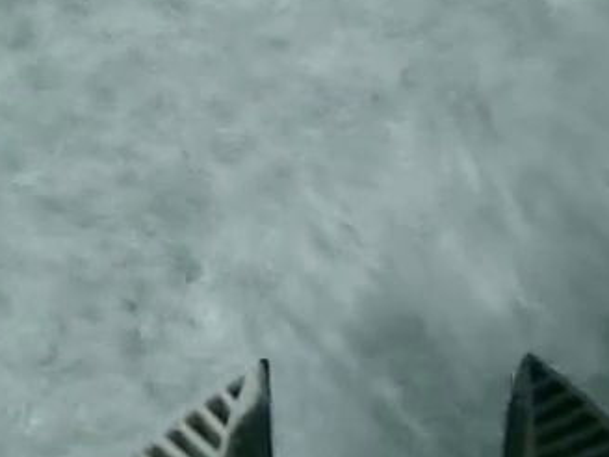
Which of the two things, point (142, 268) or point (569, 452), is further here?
point (142, 268)

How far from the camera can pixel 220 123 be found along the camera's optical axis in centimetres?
19.1

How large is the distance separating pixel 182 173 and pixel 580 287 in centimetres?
8.9

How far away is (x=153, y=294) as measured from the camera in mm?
180

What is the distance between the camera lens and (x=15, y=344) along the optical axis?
0.595ft

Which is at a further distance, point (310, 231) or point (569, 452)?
point (310, 231)

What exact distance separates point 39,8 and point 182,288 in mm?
80

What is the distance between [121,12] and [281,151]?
54 millimetres

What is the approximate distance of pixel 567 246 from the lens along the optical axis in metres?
0.169

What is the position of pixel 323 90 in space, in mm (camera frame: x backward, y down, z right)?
(-190, -31, 4)

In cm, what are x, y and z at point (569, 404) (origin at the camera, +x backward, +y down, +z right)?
(-11.7, 2.5, 3.8)

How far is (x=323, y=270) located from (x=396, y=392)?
0.030m

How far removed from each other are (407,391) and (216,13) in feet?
0.324

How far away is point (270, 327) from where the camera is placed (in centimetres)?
17.4

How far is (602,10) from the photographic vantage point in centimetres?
18.4

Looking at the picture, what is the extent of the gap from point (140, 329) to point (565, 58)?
10.9 cm

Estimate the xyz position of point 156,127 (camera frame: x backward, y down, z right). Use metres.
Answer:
(-0.193, -0.023, -0.033)

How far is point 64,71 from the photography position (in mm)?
201

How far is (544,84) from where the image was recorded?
0.593 ft

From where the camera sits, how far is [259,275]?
17.8 centimetres

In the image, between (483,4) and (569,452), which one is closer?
(569,452)
